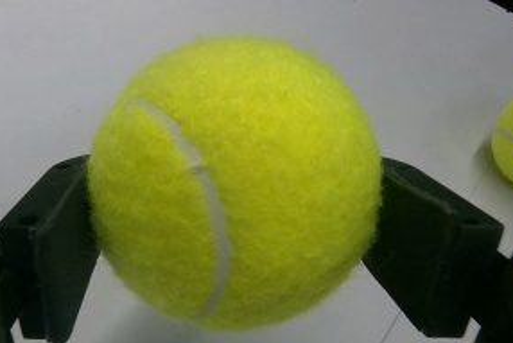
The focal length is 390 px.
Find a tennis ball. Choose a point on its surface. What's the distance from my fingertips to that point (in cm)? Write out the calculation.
Where the fingertips would meet: pixel (219, 198), depth ≈ 10.8 cm
Tennis ball: pixel (235, 166), depth ≈ 7.6 cm
Forward = object depth - fingertip depth = 7.6 - 10.8 = -3.2 cm
Right of the fingertips ≈ 0.2 cm
Down from the fingertips ≈ -0.5 cm
Distance = √(forward² + right² + down²) = √((-3.2)² + 0.2² + (-0.5)²) = 3.2 cm
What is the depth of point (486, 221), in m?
0.076
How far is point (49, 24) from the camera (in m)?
0.238
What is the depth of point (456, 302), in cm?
8.1
